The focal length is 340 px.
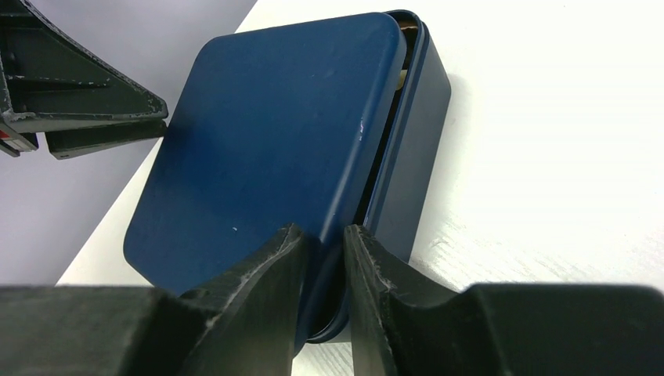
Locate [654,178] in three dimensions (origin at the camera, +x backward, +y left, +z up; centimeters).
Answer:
(-15.3, -14.8, 0.4)

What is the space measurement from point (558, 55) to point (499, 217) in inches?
4.01

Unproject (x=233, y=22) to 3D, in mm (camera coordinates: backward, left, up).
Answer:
(-443, 125, 216)

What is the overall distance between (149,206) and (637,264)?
275 mm

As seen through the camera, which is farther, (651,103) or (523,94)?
(523,94)

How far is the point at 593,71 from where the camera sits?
0.595 ft

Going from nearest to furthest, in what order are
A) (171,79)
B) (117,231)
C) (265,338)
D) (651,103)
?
1. (265,338)
2. (651,103)
3. (117,231)
4. (171,79)

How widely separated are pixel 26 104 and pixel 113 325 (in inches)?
8.91

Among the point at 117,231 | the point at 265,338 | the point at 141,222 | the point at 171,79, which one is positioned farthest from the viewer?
the point at 171,79

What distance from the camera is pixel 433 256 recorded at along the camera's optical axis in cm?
19.2

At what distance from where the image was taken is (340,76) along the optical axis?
17.0cm

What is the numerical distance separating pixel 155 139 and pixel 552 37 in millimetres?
448

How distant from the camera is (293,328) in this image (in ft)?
0.36

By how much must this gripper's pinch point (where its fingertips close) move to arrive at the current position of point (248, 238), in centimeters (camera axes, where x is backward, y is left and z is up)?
(-2.5, 3.8, -0.8)

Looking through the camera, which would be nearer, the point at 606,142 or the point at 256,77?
the point at 606,142

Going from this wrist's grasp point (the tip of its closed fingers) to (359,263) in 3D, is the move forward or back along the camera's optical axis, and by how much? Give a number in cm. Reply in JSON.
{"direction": "back", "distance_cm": 5.0}

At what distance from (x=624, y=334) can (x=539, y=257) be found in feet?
0.51

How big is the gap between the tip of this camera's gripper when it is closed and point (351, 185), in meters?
0.02

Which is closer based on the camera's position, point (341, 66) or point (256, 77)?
point (341, 66)

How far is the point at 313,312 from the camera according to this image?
5.57 inches

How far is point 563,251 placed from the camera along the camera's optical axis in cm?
16.1

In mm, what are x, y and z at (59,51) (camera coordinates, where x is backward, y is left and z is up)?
(-198, 160, 80)

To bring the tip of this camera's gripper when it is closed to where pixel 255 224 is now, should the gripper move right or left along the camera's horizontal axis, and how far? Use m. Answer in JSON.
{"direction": "left", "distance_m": 0.035}

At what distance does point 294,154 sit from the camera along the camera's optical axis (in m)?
0.17

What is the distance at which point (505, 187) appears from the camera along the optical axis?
0.18 m

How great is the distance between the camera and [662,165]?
6.02 inches
